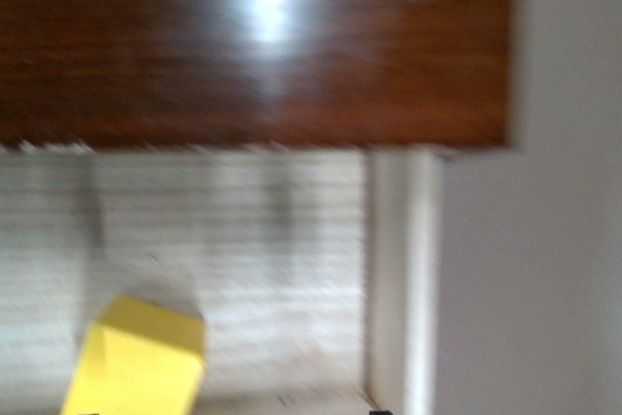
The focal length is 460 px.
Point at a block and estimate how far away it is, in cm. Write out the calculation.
Location: (140, 369)
Opposite edges: (80, 356), (195, 395)
Apparent size = sqrt((195 - 80)**2 + (395 - 356)**2) = 121 px
Actual size ~ 5.2 cm
Depth = focal length * actual size / apparent size = 460 * 5.2 / 121 = 19.8 cm
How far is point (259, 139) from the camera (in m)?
0.147
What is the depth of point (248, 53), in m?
0.142
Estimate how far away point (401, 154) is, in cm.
20.8
